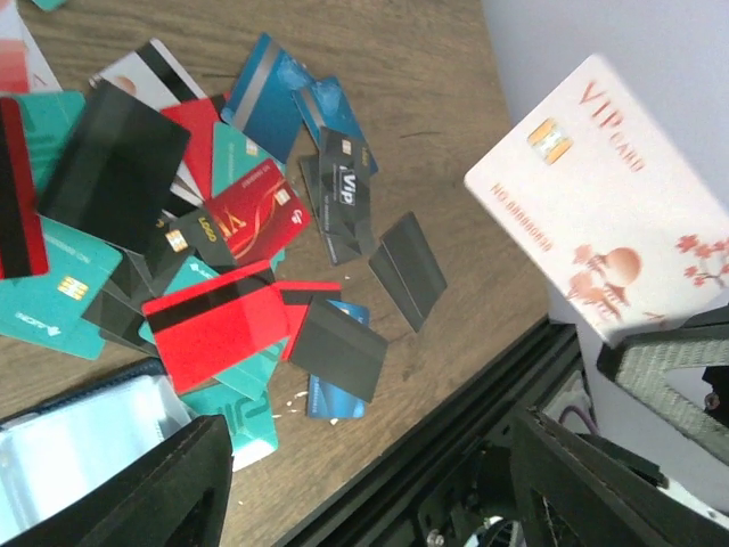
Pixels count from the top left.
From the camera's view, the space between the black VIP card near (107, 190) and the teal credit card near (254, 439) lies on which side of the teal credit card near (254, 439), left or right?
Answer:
Left
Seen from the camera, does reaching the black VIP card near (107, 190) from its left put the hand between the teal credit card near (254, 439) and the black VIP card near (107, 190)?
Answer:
No
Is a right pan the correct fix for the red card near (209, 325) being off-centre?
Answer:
No
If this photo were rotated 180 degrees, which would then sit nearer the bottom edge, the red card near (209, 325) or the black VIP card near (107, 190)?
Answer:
The black VIP card
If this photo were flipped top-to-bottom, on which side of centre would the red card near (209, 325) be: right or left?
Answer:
Left
